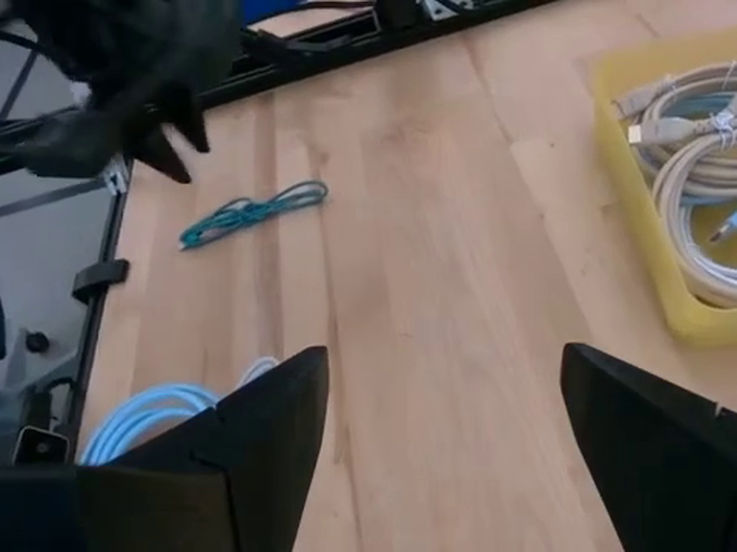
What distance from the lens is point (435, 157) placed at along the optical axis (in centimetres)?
50.0

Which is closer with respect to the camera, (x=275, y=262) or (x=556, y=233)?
(x=556, y=233)

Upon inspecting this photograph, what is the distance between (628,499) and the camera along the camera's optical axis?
79 millimetres

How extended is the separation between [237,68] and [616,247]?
1.697ft

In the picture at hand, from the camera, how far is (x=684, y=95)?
397 mm

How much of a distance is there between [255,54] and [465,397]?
492mm

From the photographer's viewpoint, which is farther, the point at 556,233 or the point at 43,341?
the point at 43,341

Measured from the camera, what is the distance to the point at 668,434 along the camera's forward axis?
6.8cm

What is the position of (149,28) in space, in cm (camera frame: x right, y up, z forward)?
(-12.9, 14.6, 30.0)

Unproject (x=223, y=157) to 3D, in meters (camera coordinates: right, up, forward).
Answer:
(-0.169, 0.140, 0.594)

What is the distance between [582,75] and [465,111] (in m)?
0.13

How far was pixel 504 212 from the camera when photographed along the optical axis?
440 millimetres

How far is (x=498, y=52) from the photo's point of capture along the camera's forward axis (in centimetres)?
56.7

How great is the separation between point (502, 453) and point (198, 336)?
0.28 metres

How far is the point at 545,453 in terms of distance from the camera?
325mm

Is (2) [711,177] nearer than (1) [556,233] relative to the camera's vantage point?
Yes

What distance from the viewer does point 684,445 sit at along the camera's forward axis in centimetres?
6.5

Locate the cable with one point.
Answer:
[254, 213]
